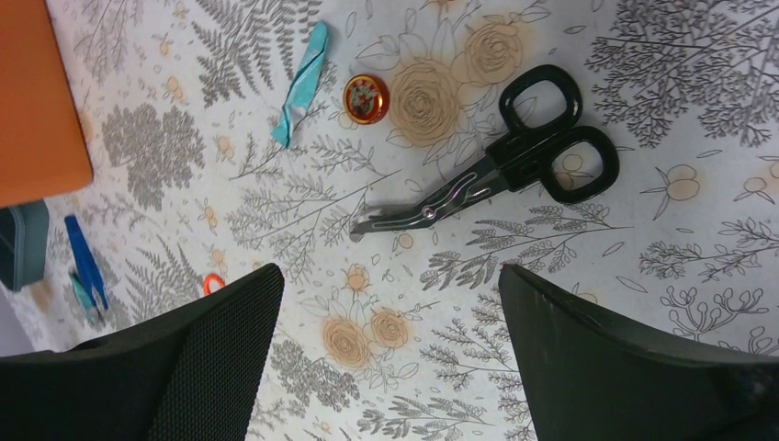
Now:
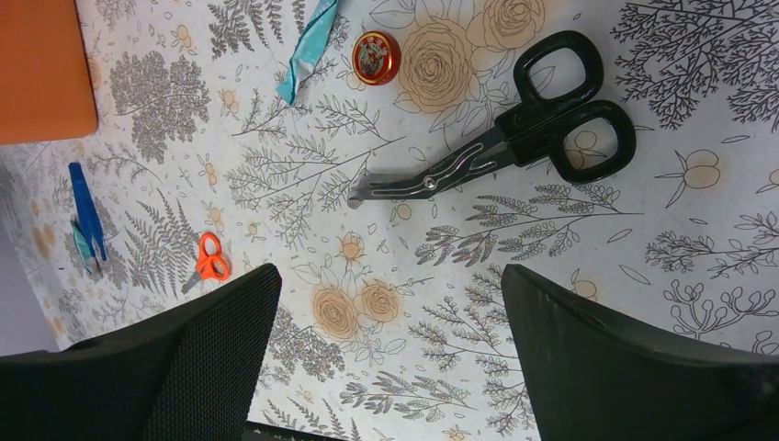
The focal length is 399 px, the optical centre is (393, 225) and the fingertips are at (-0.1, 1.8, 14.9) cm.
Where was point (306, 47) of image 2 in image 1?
[297, 93]
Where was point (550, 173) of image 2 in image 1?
[542, 195]
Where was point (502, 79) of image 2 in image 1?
[489, 111]
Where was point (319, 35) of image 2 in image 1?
[309, 81]
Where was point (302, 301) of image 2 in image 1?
[312, 334]
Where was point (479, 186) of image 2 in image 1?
[476, 212]
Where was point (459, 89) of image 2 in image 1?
[448, 123]
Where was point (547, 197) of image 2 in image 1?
[542, 218]
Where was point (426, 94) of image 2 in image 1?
[417, 129]
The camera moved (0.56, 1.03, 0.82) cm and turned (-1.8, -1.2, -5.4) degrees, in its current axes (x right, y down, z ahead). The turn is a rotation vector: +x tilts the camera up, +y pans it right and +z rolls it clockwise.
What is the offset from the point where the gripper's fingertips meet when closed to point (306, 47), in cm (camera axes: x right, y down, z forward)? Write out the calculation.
In image 1: (297, 93)
Lens distortion: small
With the camera's turn undone = (297, 93) rotated by (1.8, 1.2, 5.4) degrees = (318, 71)
Parallax in y = 71 − 47 = 24 px
Pixels from centre = 71 − 225 = -154 px
Depth = (focal length × move down − pixels from centre × move ahead) ÷ parallax = (399 × 1.03 − (-154) × 0.82) ÷ 24 = (410.97 − (-126.28)) ÷ 24 = 537.25 ÷ 24 = 22.4 cm
Right of the camera = (x − centre x) × depth ÷ focal length = (306 − 393) × 22.4 ÷ 399 = -4.9 cm
Down from the camera = (y − centre y) × depth ÷ focal length = (47 − 225) × 22.4 ÷ 399 = -10.0 cm
Offset = (right, down, depth) − fingertips = (-4.9, -10.0, 22.4) − (-0.1, 1.8, 14.9) = (-4.8, -11.8, 7.5) cm
Would closing now pinch that exact spot? no
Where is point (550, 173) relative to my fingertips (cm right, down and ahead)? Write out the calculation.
In image 1: (542, 195)
Lens distortion: small
With the camera's turn undone = (542, 195) rotated by (1.8, 1.2, 5.4) degrees = (555, 197)
Parallax in y = 197 − 173 = 24 px
Pixels from centre = 197 − 225 = -28 px
Depth = (focal length × move down − pixels from centre × move ahead) ÷ parallax = (399 × 1.03 − (-28) × 0.82) ÷ 24 = (410.97 − (-22.96)) ÷ 24 = 433.93 ÷ 24 = 18.1 cm
Right of the camera = (x − centre x) × depth ÷ focal length = (550 − 393) × 18.1 ÷ 399 = 7.1 cm
Down from the camera = (y − centre y) × depth ÷ focal length = (173 − 225) × 18.1 ÷ 399 = -2.4 cm
Offset = (right, down, depth) − fingertips = (7.1, -2.4, 18.1) − (-0.1, 1.8, 14.9) = (7.2, -4.2, 3.2) cm
Would closing now pinch that exact spot? no
